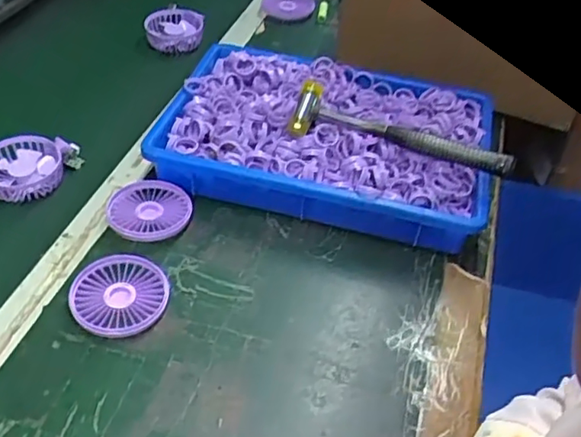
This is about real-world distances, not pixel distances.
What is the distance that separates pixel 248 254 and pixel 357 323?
13.2cm

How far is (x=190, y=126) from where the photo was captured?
2.238 ft

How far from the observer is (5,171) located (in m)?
0.695

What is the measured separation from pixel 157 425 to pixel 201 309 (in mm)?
121

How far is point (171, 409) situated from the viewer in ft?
1.628

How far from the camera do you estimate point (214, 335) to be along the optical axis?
0.554 m

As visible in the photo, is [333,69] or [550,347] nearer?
[333,69]

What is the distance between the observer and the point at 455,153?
2.097ft

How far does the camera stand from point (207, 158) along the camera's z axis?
654mm

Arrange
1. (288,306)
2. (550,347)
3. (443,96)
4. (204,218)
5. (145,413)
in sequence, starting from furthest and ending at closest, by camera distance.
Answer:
(550,347) → (443,96) → (204,218) → (288,306) → (145,413)

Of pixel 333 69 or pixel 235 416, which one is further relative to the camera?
pixel 333 69

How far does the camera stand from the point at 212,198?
67.2cm

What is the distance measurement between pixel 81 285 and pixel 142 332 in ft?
0.251

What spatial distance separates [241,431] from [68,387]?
149 millimetres

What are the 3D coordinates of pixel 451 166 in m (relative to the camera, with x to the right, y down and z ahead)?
(0.172, -0.055, 0.643)

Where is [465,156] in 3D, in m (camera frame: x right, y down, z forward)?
(0.184, -0.065, 0.635)

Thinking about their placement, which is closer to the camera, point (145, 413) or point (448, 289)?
point (145, 413)

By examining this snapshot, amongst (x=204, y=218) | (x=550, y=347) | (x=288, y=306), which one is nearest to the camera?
(x=288, y=306)

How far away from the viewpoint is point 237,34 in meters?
1.061

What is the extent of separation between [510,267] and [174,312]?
29.48 inches

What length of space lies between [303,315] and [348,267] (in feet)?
0.280

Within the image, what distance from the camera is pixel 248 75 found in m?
0.767

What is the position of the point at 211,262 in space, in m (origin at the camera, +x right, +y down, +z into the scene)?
(-0.080, 0.044, 0.612)
